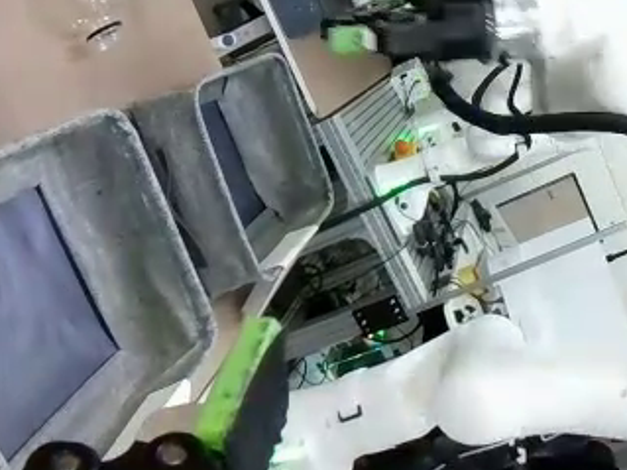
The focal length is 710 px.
<question>Say the depth of the point at <319, 343>. [centimetres]</question>
<answer>217.2</answer>
<question>Tell me how far into the scene the point at <128, 366> sits, measured from the camera. [centimetres]</question>
<answer>61.2</answer>
<question>Say the depth of the point at <248, 378>. [centimetres]</question>
<answer>12.8</answer>
